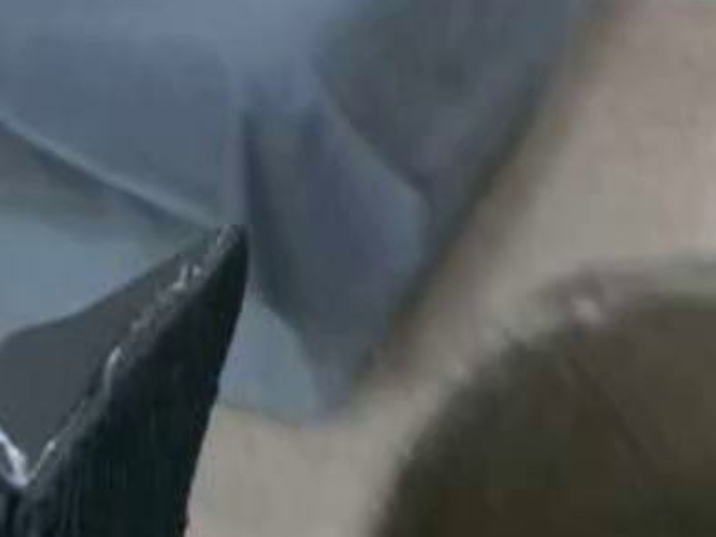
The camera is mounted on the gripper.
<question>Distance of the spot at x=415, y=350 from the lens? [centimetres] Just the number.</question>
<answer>89.4</answer>
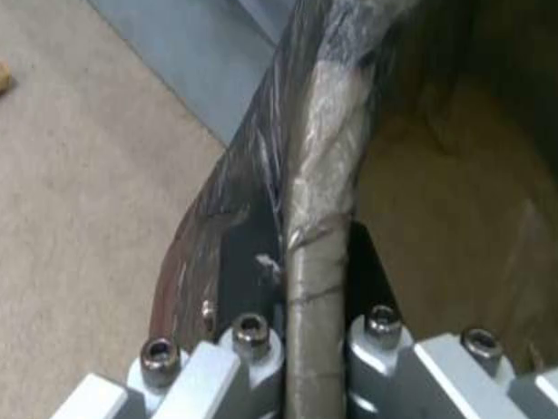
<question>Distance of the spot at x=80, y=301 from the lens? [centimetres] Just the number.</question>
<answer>47.3</answer>
